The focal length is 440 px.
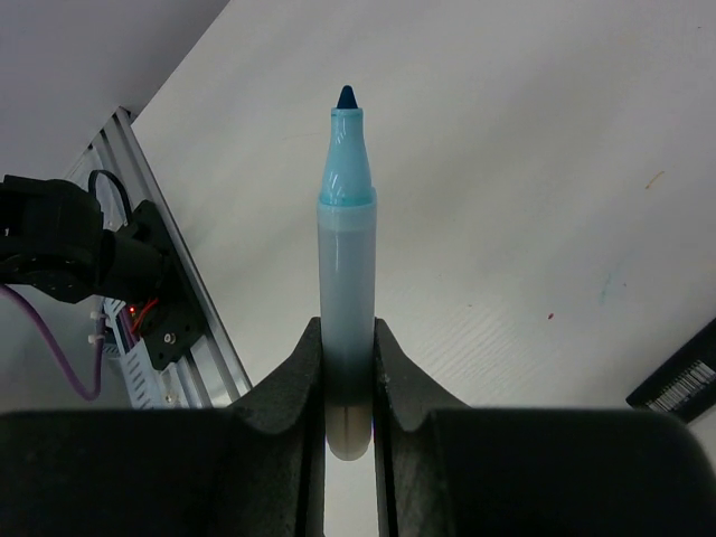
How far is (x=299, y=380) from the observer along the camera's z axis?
0.307 feet

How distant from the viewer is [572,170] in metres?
0.273

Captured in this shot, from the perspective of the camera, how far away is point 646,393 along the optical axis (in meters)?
0.215

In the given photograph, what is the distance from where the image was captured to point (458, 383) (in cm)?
27.4

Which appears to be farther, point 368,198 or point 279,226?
point 279,226

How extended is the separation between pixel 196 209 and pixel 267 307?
0.525 ft

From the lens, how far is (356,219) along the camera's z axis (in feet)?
0.320

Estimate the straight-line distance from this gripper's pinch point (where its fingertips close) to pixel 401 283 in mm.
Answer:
168

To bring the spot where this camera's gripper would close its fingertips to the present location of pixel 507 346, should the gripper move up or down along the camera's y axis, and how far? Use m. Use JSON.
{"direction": "down", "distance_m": 0.026}

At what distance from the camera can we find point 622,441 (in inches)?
1.30

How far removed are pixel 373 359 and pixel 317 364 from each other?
19 mm

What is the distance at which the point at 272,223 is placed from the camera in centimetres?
39.6

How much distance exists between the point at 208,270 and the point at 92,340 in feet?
0.561

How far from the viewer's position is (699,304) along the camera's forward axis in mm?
222

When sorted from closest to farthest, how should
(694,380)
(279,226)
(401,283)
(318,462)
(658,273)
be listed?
1. (318,462)
2. (694,380)
3. (658,273)
4. (401,283)
5. (279,226)

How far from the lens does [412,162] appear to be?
0.336 m

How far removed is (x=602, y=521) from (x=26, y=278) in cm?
40.9

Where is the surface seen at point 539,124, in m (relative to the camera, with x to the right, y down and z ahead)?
(0.124, -0.097, 0.292)

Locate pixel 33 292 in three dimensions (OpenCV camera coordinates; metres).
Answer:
(-0.447, 0.032, 0.599)

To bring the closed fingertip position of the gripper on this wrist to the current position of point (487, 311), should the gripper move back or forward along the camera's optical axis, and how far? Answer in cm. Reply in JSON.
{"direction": "forward", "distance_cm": 12.8}

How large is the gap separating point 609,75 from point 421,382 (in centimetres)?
27.9

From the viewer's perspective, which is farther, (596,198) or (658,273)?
(596,198)

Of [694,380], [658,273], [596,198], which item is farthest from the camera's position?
[596,198]

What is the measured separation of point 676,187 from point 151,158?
529 mm

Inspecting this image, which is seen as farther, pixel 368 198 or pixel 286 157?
pixel 286 157

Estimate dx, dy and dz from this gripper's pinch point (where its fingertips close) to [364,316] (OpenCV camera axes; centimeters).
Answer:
(0.4, -0.9, -3.8)

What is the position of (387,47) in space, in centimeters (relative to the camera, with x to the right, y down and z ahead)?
(2.8, -19.6, 38.2)
